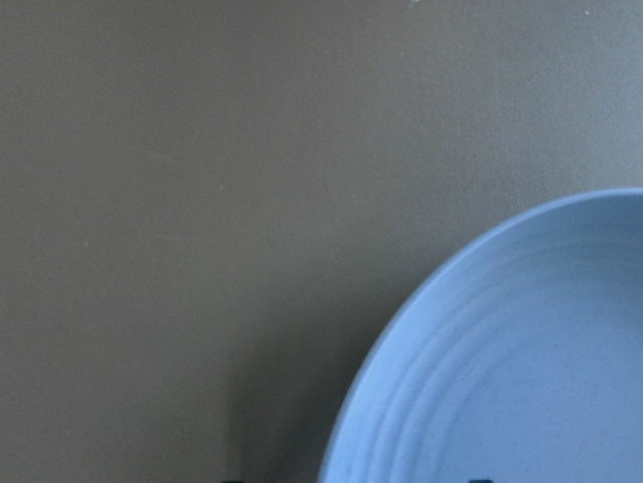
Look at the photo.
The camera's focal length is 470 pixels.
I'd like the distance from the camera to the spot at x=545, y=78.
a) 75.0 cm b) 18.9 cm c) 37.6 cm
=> b) 18.9 cm
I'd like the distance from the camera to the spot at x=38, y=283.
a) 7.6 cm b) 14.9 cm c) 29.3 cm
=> b) 14.9 cm
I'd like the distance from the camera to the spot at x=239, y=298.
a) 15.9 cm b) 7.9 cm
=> a) 15.9 cm
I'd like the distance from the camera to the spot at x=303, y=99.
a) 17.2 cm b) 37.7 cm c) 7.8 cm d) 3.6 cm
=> a) 17.2 cm
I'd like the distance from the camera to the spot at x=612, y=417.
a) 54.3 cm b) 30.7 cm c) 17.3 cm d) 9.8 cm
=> c) 17.3 cm
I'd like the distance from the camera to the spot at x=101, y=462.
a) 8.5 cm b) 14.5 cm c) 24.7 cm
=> b) 14.5 cm
